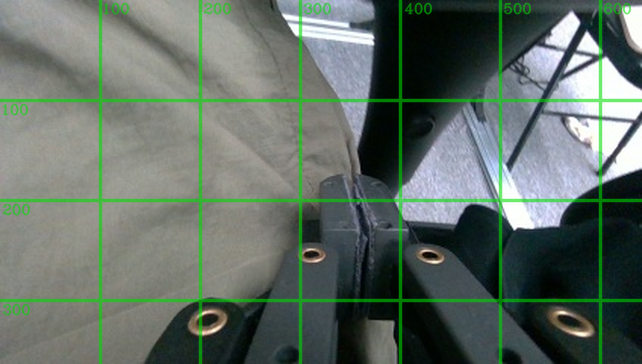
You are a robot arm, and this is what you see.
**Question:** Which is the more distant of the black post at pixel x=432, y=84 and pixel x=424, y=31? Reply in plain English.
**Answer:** the black post at pixel x=432, y=84

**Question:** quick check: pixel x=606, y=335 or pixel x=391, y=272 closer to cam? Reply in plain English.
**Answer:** It looks like pixel x=606, y=335 is nearer.

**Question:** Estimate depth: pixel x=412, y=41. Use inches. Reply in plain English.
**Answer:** Roughly 7.3 in.

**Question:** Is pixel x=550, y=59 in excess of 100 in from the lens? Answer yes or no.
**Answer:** No.

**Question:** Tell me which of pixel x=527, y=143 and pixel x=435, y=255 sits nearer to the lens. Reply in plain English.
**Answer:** That would be pixel x=435, y=255.

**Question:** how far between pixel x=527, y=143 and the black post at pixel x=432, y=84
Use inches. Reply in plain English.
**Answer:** Somewhere around 42.0 in.

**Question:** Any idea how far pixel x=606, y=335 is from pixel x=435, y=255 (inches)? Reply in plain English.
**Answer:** The distance is about 1.2 in.

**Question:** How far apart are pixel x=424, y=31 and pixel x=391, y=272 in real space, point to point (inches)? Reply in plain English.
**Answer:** About 5.7 in.

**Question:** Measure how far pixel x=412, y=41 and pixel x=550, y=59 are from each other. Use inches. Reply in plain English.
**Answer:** That's roughly 58.8 in.

